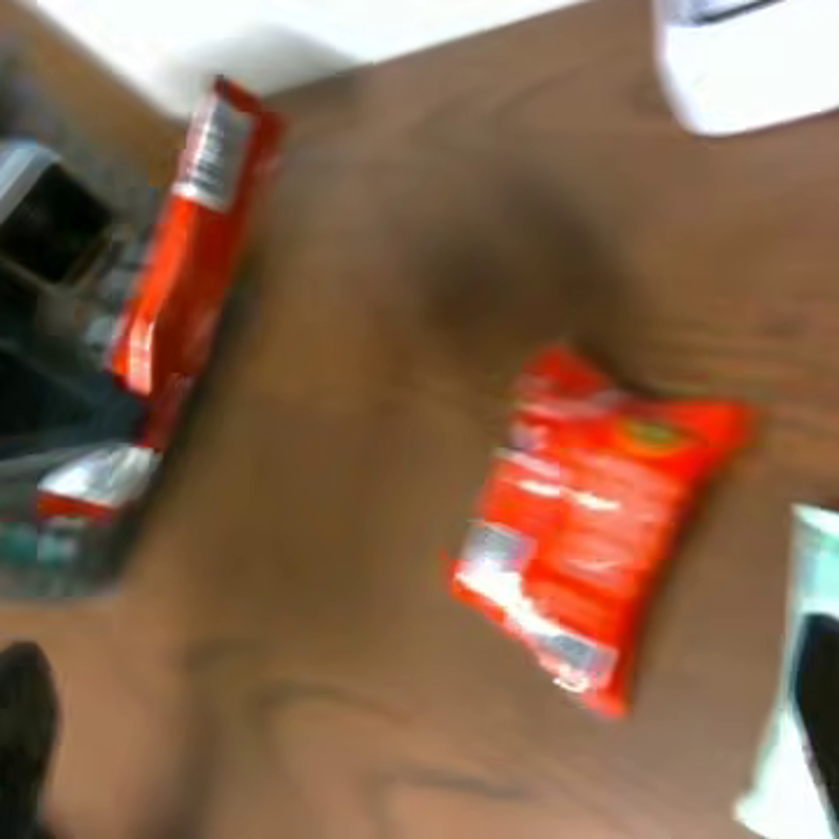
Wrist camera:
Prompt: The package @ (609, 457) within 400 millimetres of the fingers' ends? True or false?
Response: True.

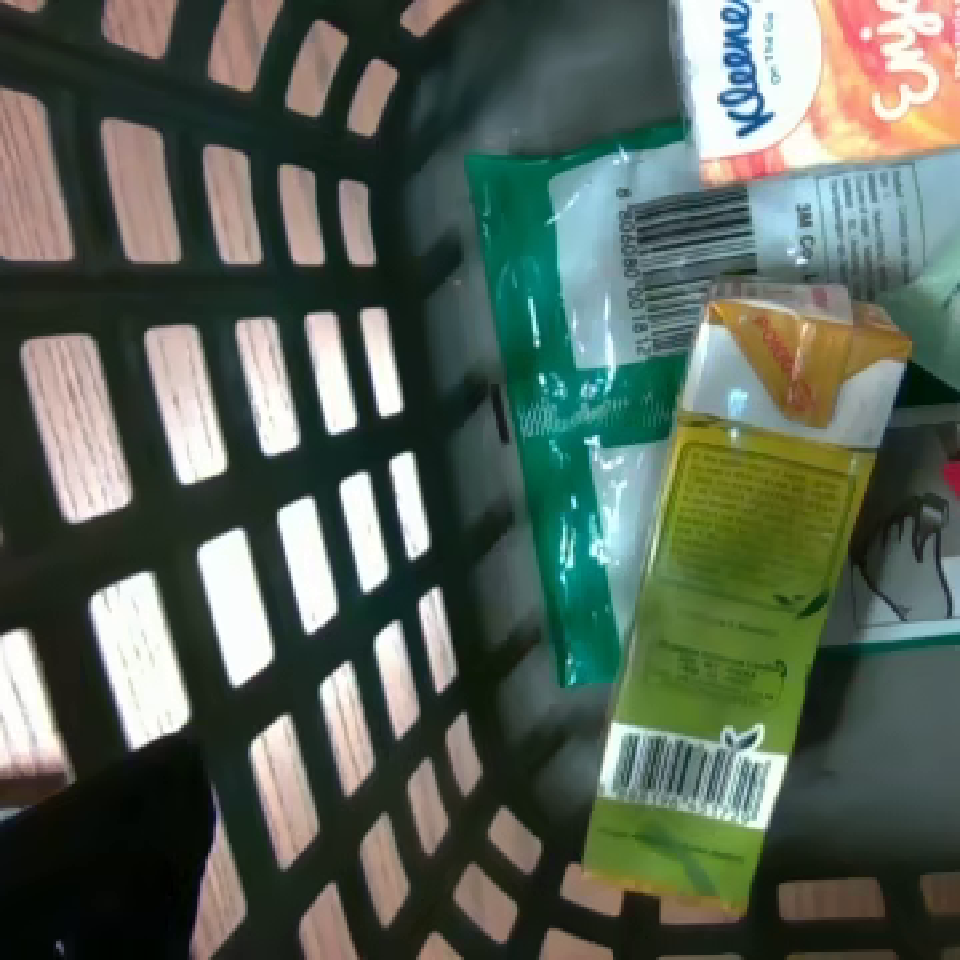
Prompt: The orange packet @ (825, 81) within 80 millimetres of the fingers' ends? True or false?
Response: False.

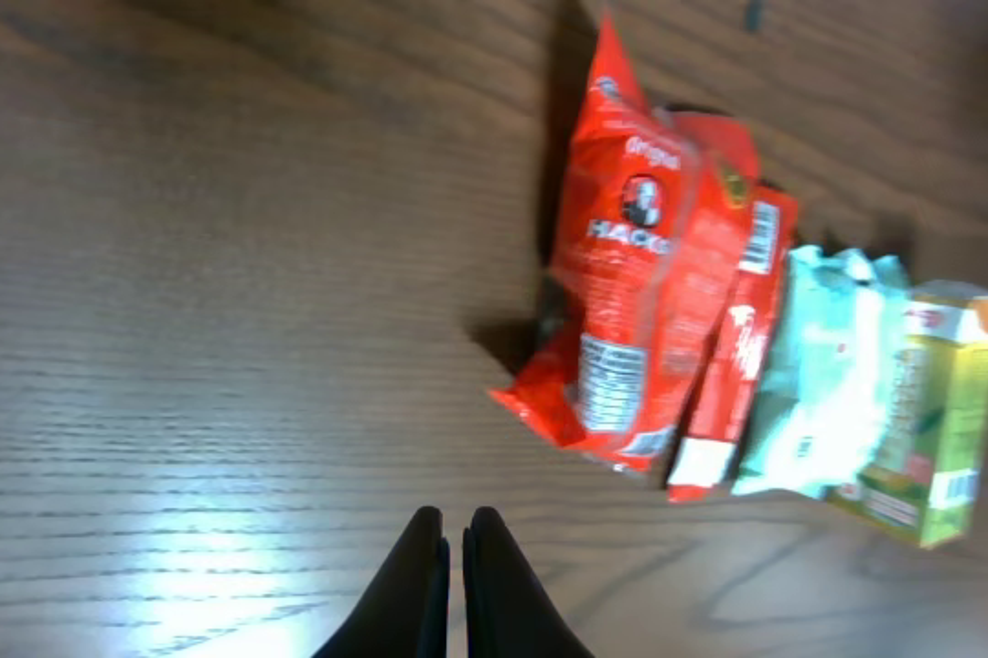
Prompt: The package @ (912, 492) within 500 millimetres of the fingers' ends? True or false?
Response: True.

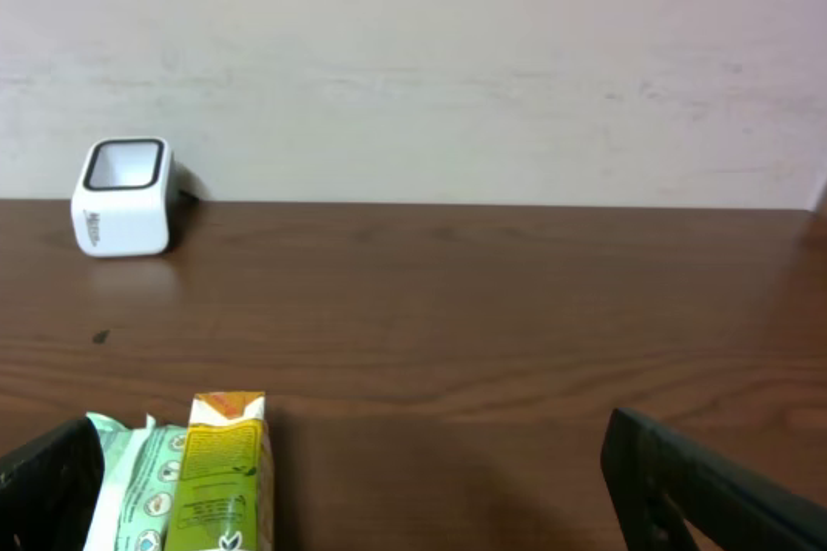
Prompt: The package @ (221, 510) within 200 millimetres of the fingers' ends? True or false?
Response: True.

